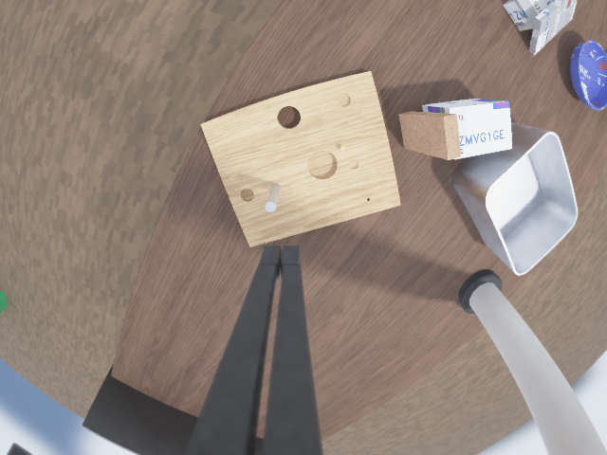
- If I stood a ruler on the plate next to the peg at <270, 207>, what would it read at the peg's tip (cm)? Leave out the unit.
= 6.9
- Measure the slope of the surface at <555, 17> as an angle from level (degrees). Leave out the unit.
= 45
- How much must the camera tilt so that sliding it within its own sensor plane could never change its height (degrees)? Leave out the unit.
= 25
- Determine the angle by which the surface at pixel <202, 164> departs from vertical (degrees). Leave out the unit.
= 90
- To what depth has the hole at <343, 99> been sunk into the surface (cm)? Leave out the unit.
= 0.4
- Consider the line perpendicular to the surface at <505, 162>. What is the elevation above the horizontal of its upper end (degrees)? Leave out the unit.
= 0
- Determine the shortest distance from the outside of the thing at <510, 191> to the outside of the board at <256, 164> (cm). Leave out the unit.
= 8.8
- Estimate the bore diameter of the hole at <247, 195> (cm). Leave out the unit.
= 1.8
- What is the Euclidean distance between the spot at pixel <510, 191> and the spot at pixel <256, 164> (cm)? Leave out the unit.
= 38.9
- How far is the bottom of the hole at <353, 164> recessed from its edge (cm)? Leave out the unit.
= 0.3
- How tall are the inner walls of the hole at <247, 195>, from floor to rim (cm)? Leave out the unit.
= 0.7
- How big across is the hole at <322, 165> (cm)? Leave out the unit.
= 3.7
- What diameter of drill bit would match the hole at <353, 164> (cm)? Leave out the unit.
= 1.2
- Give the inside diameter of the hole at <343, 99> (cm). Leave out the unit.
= 1.6
